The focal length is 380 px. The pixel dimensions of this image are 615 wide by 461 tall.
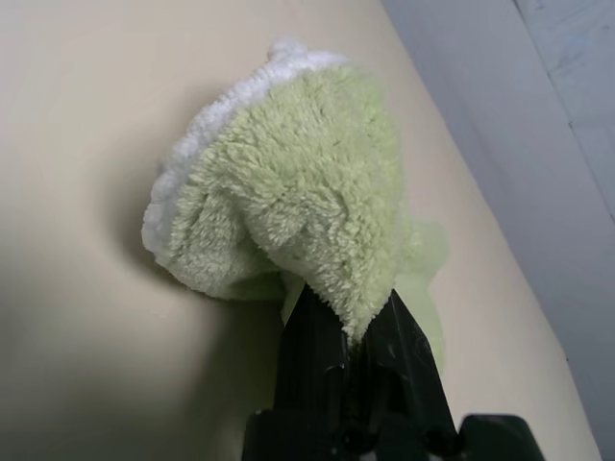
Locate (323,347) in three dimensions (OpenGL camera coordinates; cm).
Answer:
(0.3, -2.3, -7.6)

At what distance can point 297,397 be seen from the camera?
71mm

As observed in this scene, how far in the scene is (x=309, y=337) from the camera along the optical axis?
0.078 metres

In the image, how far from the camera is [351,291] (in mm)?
81

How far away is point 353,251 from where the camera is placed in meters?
0.081

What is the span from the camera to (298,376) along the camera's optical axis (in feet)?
0.240

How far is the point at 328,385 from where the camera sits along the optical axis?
0.070m

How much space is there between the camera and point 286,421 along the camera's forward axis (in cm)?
6.1

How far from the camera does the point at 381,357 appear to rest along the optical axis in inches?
2.91

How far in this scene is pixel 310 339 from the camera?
0.078 meters
